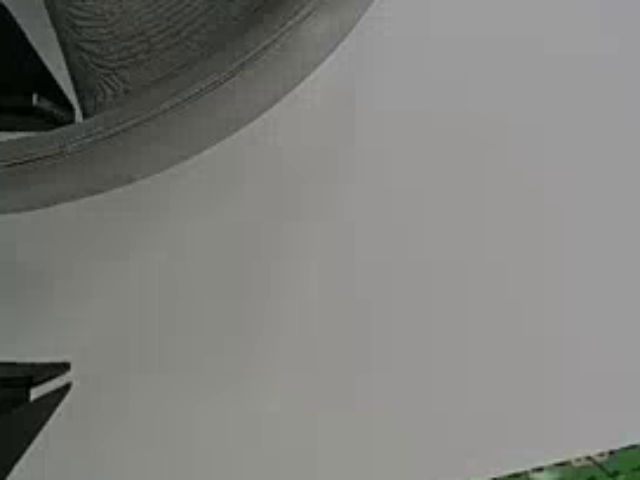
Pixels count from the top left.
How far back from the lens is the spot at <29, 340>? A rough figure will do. around 22 centimeters
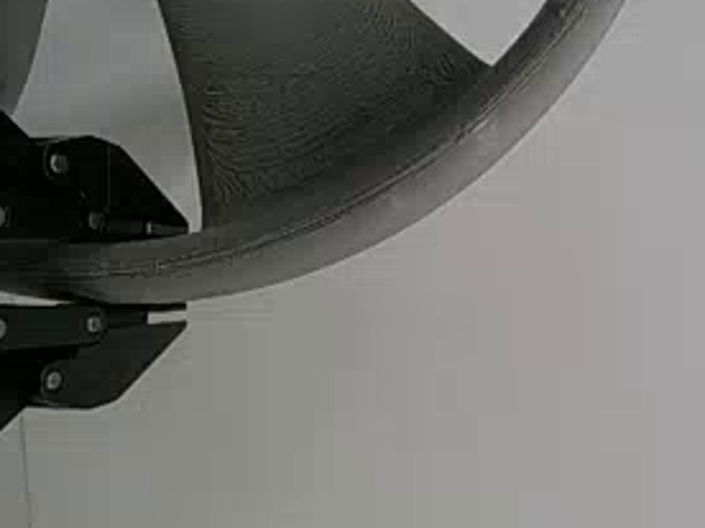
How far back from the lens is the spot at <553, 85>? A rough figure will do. around 12 centimeters
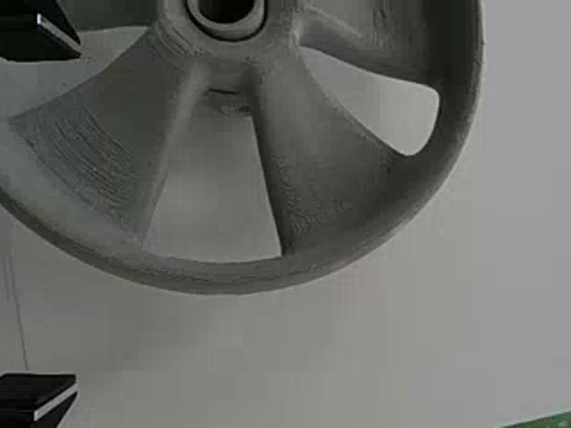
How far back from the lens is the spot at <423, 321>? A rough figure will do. around 29 centimeters
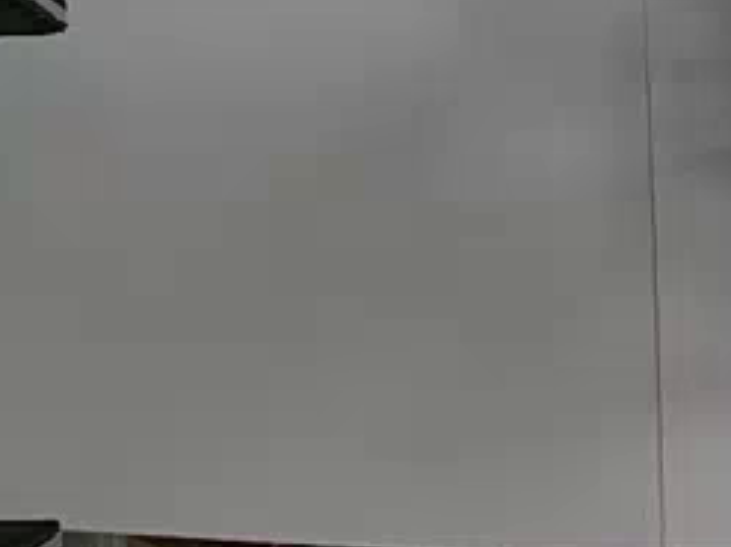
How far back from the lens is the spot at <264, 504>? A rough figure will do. around 41 centimeters
